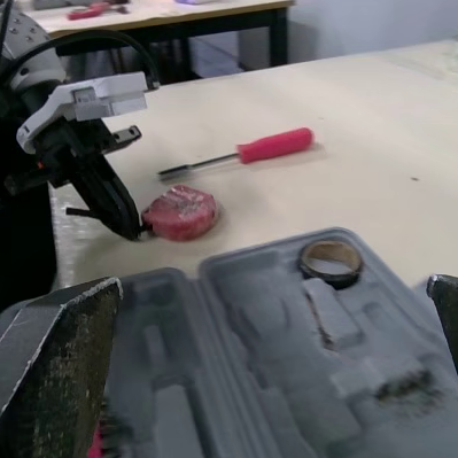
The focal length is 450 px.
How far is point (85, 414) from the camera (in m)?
0.08
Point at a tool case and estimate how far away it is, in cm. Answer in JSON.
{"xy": [289, 406], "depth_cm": 22.6}
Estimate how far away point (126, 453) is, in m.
0.21
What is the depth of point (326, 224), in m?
0.39
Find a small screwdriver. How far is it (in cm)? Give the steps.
Pixel: (296, 140)
Opposite edges: (159, 175), (313, 136)
Apparent size = √((313 − 159)² + (175 − 136)²) = 159 px
True size ≈ 17.0 cm
Distance = focal length × true size ÷ apparent size = 450 × 17.0 ÷ 159 = 48.1 cm
